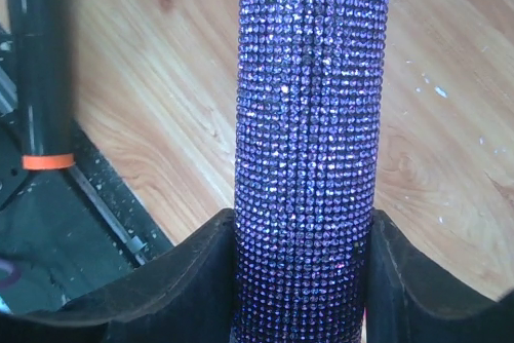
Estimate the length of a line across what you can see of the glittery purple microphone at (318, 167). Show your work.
Actual size ≈ 3.6 cm
Endpoints: (236, 164), (375, 170)
Apparent size = √((375 - 236)² + (170 - 164)²) = 139 px
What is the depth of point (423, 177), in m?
0.28
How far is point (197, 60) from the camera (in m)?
0.31
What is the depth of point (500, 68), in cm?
25.9
